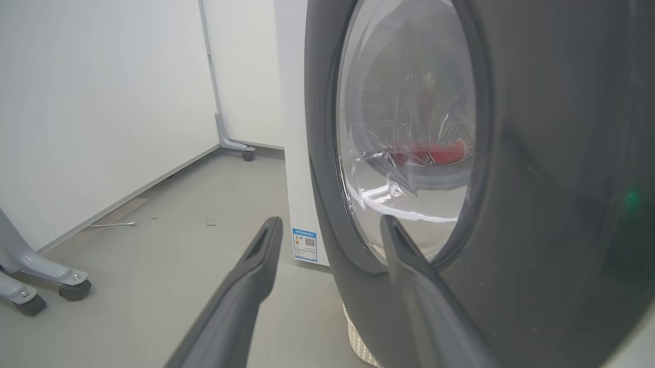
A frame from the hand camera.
The estimated depth of the spot at 258,336 from the camera is 49.1 cm.
The spot at 298,94 has a depth from the camera of 46.3 cm.
The spot at 99,355 is at a depth of 39.8 cm.
